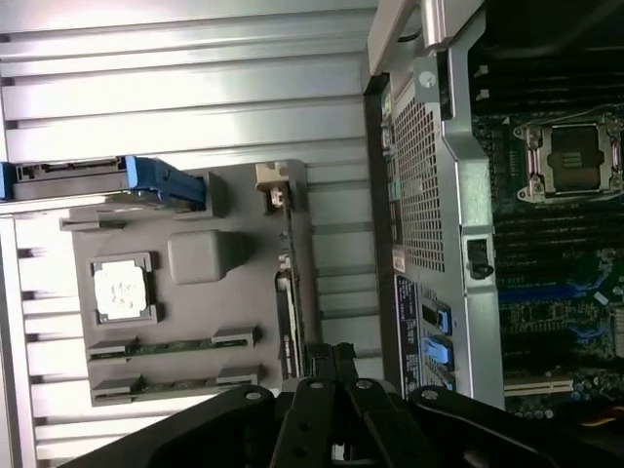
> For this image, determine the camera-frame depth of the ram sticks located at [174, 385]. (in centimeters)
The depth is 35.0cm.
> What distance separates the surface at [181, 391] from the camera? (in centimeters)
34.3cm from the camera.
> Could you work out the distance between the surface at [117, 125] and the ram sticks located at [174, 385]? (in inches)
Somewhere around 9.7in.
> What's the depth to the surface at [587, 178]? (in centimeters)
It's 33.9cm away.
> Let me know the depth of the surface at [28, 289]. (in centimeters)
Around 35.5cm.
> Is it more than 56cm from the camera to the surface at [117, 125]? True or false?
False
